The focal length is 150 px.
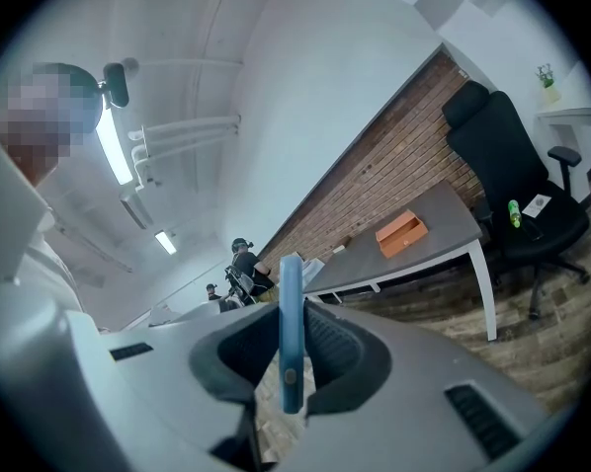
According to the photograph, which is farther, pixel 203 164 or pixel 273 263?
pixel 273 263

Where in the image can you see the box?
(402,233)

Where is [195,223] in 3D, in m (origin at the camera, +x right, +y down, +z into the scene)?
(-2.600, -0.306, 3.404)

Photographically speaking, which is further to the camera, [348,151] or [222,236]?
[222,236]

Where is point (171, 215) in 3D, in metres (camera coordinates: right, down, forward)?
(-2.614, -0.409, 2.566)

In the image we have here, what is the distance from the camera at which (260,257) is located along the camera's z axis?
11.286 feet

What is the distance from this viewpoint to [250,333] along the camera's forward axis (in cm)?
7.3

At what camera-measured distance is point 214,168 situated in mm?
2380

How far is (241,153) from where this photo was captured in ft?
6.04

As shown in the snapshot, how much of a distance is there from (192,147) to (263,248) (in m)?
2.01

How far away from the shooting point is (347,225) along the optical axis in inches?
60.35

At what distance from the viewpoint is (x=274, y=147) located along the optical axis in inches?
57.35

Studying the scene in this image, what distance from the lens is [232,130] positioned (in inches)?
64.40

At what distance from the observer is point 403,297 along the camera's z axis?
3.961 ft

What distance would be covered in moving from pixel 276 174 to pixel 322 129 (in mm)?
754

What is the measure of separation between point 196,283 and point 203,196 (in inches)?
107.02

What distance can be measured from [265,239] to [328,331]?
254.0 cm

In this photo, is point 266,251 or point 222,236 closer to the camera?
point 266,251
